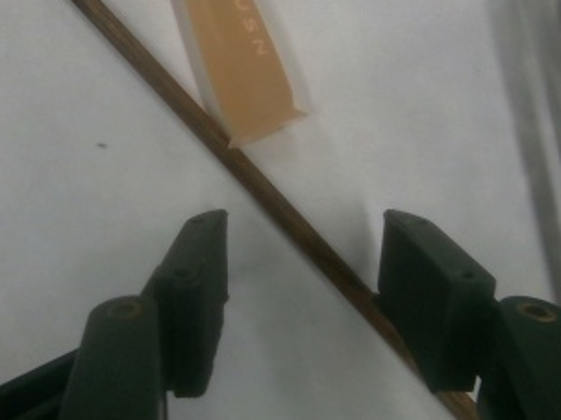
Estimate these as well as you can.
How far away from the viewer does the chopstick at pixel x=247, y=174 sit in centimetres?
11.1 cm
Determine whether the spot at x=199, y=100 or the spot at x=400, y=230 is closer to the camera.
the spot at x=400, y=230
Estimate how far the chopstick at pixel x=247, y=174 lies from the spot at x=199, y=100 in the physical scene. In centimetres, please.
2.4 cm
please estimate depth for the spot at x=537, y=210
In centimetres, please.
12.3 cm
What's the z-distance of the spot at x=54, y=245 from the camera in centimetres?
10.7 cm
